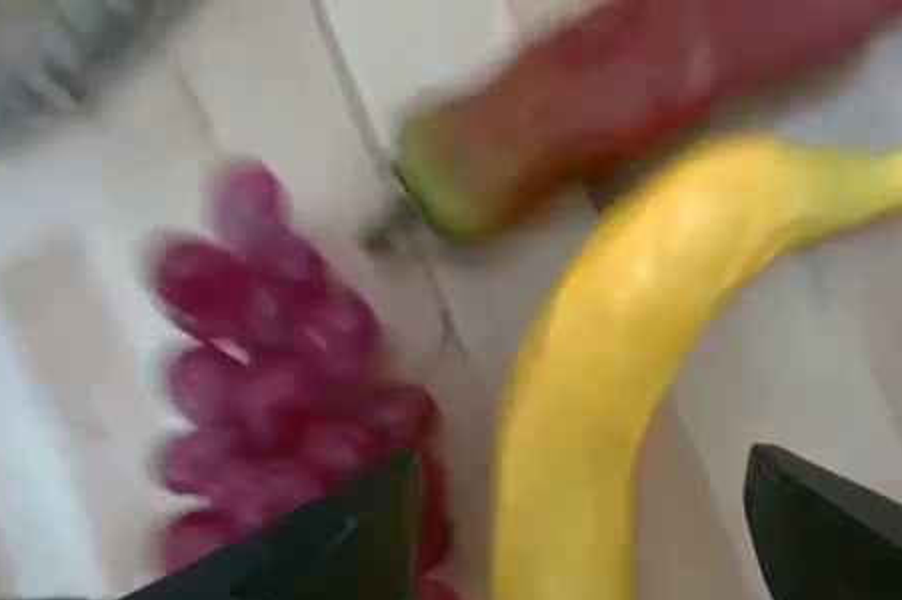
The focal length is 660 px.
If we only count the gripper's forward direction, how far is the red pepper at (x=639, y=81) from the fingertips? A rough figure will do. Answer: Close to 4 cm.
Is the gripper going to be short of the yellow banana at (x=619, y=401) even after moving 5.6 cm in the direction it points? Answer: Nope.
Report the horizontal and vertical correction that brings the gripper in line with the red pepper at (x=639, y=81). A rough figure will do. Answer: About 1 cm to the right and 6 cm up.
